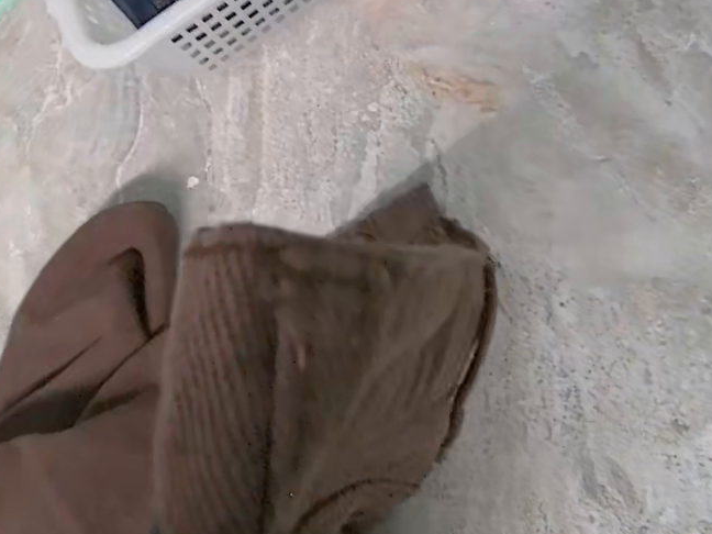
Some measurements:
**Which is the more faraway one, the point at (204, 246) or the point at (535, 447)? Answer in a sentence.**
As for the point at (204, 246) and the point at (535, 447), the farther away is the point at (535, 447).

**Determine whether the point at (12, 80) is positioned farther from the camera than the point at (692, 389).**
Yes.

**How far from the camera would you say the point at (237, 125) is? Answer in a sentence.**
The z-distance from the camera to the point at (237, 125) is 46.5 cm.

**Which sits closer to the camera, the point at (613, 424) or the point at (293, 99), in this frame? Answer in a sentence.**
Of the point at (613, 424) and the point at (293, 99), the one in front from the camera's view is the point at (613, 424).

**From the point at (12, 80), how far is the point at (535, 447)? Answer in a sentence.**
The estimated distance from the point at (535, 447) to the point at (12, 80) is 43.9 cm.

